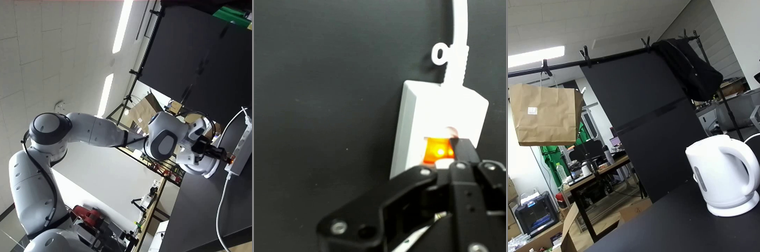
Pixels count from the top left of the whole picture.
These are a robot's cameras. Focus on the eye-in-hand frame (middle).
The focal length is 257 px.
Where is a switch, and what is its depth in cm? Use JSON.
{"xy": [438, 151], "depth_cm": 17.1}
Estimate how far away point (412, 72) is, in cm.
18.5
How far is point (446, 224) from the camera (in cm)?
9.0
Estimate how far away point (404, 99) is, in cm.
18.1
